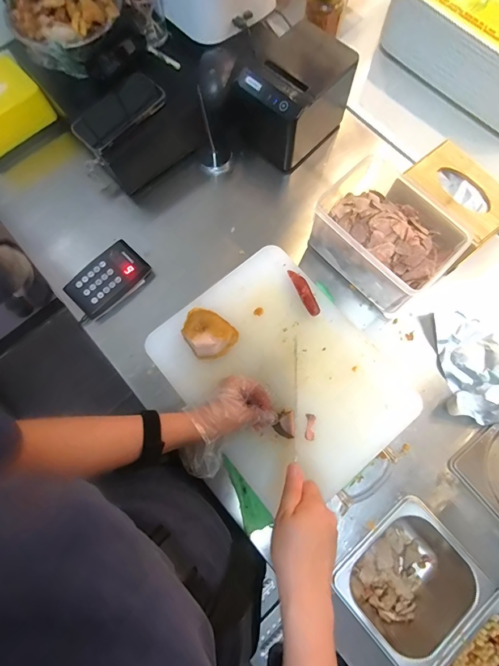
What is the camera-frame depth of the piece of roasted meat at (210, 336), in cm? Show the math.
Edge pixels: (187, 313), (228, 351)
Physical size across the line of sight ~ 8.7 cm
Apparent size = sqrt((228 - 187)**2 + (351 - 313)**2) = 56 px
Focal length ~ 350 px
Depth = focal length * physical size / apparent size = 350 * 8.7 / 56 = 54.4 cm
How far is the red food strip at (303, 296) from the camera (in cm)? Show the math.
Edge pixels: (293, 271), (316, 316)
Physical size across the line of sight ~ 8.1 cm
Apparent size = sqrt((316 - 293)**2 + (316 - 271)**2) = 51 px
Depth = focal length * physical size / apparent size = 350 * 8.1 / 51 = 55.6 cm
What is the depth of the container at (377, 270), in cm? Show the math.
Edge pixels: (332, 185), (437, 280)
Physical size across the line of sight ~ 22.5 cm
Apparent size = sqrt((437 - 332)**2 + (280 - 185)**2) = 142 px
Depth = focal length * physical size / apparent size = 350 * 22.5 / 142 = 55.5 cm
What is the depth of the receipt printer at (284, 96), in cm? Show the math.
Edge pixels: (292, 25), (291, 171)
Physical size across the line of sight ~ 25.3 cm
Apparent size = sqrt((292 - 291)**2 + (171 - 25)**2) = 146 px
Depth = focal length * physical size / apparent size = 350 * 25.3 / 146 = 60.7 cm
